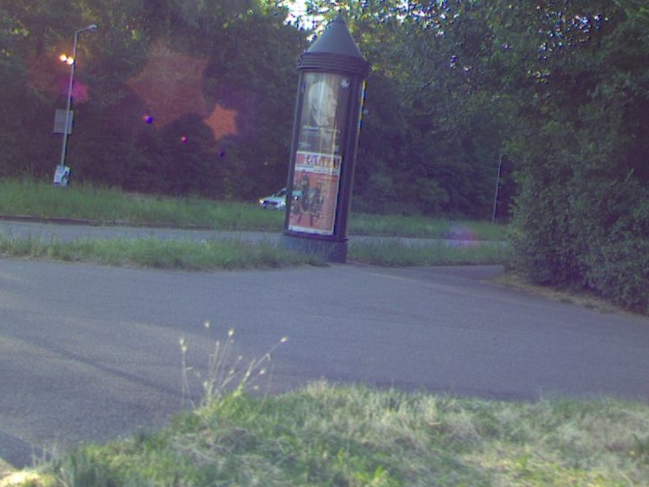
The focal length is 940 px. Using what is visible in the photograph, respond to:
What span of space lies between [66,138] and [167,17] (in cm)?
1268

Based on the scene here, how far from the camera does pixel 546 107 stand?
54.4 ft

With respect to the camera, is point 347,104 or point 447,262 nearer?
point 347,104

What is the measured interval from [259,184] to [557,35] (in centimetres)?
4531

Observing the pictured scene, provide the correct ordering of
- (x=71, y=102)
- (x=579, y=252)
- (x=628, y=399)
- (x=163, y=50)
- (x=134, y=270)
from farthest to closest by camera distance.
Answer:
(x=163, y=50), (x=71, y=102), (x=579, y=252), (x=134, y=270), (x=628, y=399)

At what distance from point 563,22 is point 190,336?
407 inches

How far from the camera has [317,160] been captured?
2051 cm

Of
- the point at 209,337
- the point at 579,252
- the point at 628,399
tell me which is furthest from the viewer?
the point at 579,252

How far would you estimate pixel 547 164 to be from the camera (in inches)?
713

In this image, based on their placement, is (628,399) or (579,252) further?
(579,252)

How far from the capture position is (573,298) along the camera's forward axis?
17.1 meters

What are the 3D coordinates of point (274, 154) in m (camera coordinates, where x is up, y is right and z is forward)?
(5.77, -3.36, 62.20)

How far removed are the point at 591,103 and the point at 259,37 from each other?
47516 mm

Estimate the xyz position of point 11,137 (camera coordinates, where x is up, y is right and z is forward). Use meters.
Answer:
(4.74, -14.50, 42.70)

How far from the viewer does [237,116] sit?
195ft

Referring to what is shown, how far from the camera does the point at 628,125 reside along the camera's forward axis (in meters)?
16.7

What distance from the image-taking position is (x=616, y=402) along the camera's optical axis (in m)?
6.98

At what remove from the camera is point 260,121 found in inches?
2398

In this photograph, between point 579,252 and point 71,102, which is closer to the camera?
point 579,252

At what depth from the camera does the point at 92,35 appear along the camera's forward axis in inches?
1885

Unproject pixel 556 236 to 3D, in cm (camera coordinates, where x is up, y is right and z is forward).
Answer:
(13, 429, 1751)

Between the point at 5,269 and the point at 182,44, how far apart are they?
45.5 metres

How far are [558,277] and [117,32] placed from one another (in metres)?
31.9
